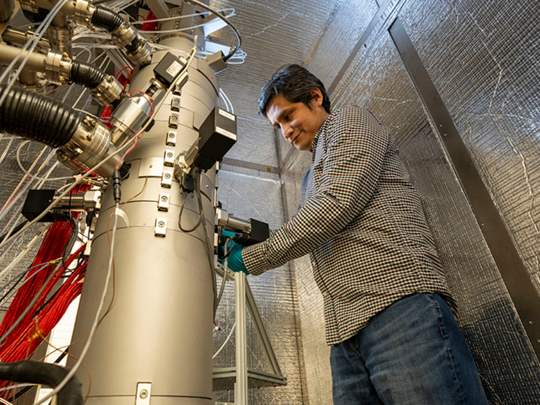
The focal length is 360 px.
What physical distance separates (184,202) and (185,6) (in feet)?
2.71

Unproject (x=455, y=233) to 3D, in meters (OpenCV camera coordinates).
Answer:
(0.53, 0.09, 1.06)

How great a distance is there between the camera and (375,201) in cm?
95

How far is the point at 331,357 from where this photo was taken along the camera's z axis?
38.3 inches

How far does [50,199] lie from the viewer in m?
0.82

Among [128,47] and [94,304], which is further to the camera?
[128,47]

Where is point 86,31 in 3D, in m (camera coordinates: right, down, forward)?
(-0.55, -0.51, 1.05)

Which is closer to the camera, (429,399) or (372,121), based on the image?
(429,399)

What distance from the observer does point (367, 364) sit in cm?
84

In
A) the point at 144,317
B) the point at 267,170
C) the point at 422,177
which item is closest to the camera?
the point at 144,317

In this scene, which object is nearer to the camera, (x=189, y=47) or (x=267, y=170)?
(x=189, y=47)

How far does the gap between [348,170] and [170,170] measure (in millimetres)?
436

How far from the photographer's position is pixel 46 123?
53cm

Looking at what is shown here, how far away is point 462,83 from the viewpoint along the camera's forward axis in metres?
1.09

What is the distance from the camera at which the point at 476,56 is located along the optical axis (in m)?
1.06

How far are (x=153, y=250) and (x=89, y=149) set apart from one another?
23 cm

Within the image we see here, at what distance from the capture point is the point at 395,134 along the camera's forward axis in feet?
4.40

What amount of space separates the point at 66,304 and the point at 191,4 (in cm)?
106

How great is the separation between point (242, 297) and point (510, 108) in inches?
36.8

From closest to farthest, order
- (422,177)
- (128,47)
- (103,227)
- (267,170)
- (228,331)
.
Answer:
(103,227), (128,47), (422,177), (228,331), (267,170)

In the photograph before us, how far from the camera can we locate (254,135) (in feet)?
7.28

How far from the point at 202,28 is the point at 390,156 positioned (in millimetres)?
864

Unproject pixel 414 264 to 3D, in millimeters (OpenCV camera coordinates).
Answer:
(324, 141, 837)
